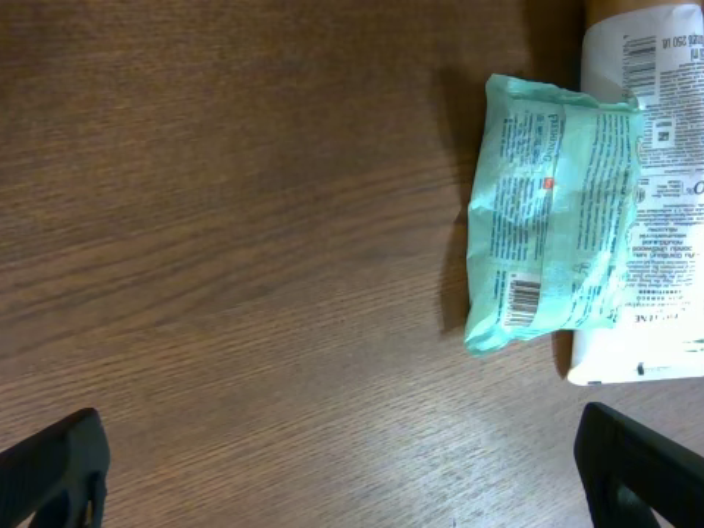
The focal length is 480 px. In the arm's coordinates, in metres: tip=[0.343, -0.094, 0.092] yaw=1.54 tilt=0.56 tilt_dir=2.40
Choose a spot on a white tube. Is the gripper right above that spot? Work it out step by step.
White tube: at (644, 59)
Going straight down, the gripper lands at: (244, 337)
Error right in the image ≈ 0.177 m
Error up in the image ≈ 0.125 m
Image right, in the arm's axes = (cos(yaw), sin(yaw)) = (cos(1.54), sin(1.54)) = (0.031, 1.000)
Image up, in the arm's axes = (-sin(yaw), cos(yaw)) = (-1.000, 0.031)
Move = error right × image right + error up × image up = 0.177 × (0.031, 1.000) + 0.125 × (-1.000, 0.031) = (-0.120, 0.181) m
Goal = tip + move = (0.343, -0.094) + (-0.120, 0.181) = (0.223, 0.087) m
Length of the move = √((-0.120)² + 0.181²) = 0.217 m
Lined up (within 0.02 m)? 0.217 ≥ 0.02, so no
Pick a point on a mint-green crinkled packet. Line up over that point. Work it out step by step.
Mint-green crinkled packet: at (553, 200)
Going straight down, the gripper lands at: (244, 337)
Error right in the image ≈ 0.133 m
Error up in the image ≈ 0.058 m
Image right, in the arm's axes = (cos(yaw), sin(yaw)) = (cos(1.54), sin(1.54)) = (0.031, 1.000)
Image up, in the arm's axes = (-sin(yaw), cos(yaw)) = (-1.000, 0.031)
Move = error right × image right + error up × image up = 0.133 × (0.031, 1.000) + 0.058 × (-1.000, 0.031) = (-0.054, 0.135) m
Goal = tip + move = (0.343, -0.094) + (-0.054, 0.135) = (0.289, 0.041) m
Length of the move = √((-0.054)² + 0.135²) = 0.145 m
Already lined up (within 0.02 m)? 0.145 ≥ 0.02, so no
